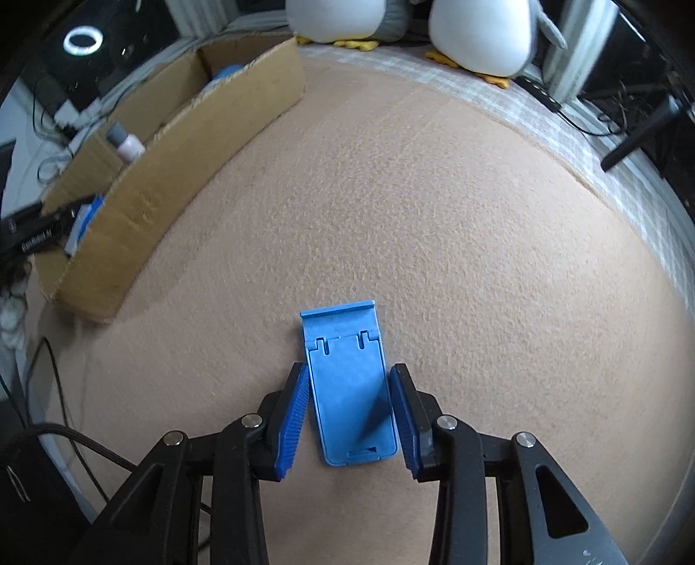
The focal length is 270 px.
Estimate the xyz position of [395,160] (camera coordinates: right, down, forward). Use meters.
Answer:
(0.032, -0.097, 0.162)

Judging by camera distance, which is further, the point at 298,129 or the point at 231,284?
the point at 298,129

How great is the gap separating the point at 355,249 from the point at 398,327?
0.160 ft

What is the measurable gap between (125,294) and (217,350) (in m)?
0.095

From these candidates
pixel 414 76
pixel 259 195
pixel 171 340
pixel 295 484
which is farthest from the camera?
pixel 414 76

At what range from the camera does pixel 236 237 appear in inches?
6.03

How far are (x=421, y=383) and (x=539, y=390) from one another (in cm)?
7.4

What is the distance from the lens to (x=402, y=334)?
13.3 cm

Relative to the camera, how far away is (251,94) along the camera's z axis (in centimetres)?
13.6

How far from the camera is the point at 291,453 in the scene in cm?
7.6

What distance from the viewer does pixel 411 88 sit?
188mm

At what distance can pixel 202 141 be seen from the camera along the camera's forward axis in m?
0.132

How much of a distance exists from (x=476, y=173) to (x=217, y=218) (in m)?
0.180

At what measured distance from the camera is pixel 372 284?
14.1 centimetres

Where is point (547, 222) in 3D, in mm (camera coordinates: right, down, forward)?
(141, -57, 146)

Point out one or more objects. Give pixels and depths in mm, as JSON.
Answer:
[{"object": "blue phone stand", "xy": [350, 391], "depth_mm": 117}]

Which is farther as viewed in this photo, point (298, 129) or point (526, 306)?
point (298, 129)

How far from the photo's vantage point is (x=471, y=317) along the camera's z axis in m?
0.133
